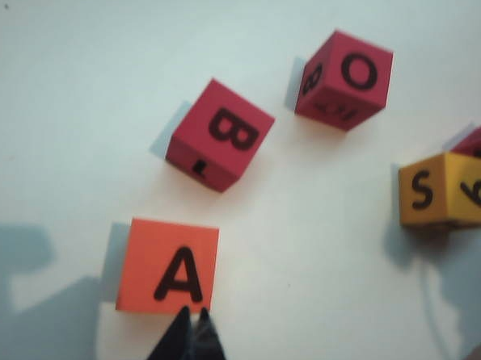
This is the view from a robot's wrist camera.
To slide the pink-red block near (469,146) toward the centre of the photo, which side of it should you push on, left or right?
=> right
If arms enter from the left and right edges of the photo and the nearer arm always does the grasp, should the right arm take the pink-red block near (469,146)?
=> yes
